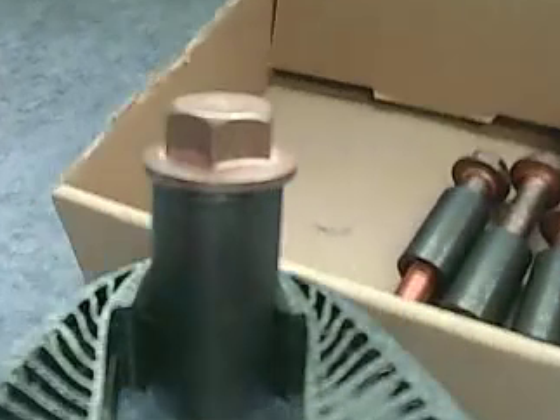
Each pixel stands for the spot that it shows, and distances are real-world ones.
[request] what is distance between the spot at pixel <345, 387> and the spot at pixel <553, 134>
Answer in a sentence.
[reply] distance from the spot at pixel <345, 387> to the spot at pixel <553, 134> is roughly 0.23 m
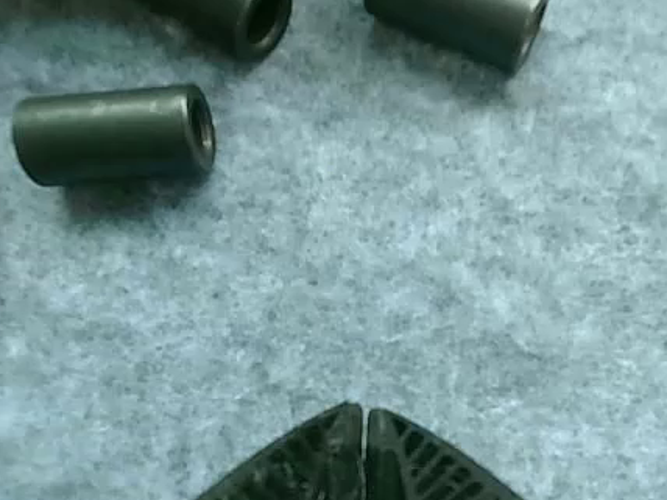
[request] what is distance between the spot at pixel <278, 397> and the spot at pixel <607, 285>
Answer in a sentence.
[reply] distance from the spot at pixel <278, 397> to the spot at pixel <607, 285> is roughly 0.07 m
